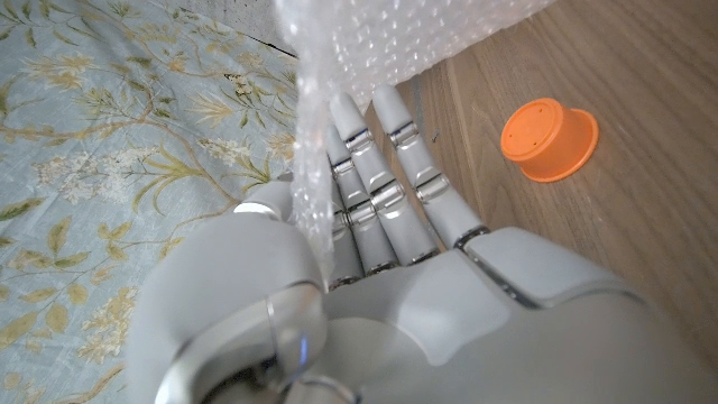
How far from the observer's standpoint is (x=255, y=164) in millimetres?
562

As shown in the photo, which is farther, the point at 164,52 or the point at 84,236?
the point at 164,52

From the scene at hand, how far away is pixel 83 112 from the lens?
452mm

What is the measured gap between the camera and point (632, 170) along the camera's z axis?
0.536 feet

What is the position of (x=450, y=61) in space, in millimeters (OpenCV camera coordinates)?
(158, -221, 408)

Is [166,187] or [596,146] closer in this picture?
[596,146]

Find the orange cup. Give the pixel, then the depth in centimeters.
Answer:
[548, 139], 18.3 centimeters

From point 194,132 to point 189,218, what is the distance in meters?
0.201

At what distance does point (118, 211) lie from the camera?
39.3cm

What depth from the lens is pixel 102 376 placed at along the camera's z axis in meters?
0.294

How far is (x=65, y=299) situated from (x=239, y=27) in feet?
2.648

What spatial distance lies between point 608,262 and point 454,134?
0.222m

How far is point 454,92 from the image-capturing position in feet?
1.215

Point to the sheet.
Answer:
(325, 101)

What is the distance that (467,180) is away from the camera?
298 millimetres

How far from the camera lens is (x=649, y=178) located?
15.5cm

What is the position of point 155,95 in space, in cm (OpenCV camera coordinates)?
(-42.5, -22.1, 53.5)

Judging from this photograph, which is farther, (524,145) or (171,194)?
(171,194)

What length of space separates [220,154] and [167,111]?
0.134m
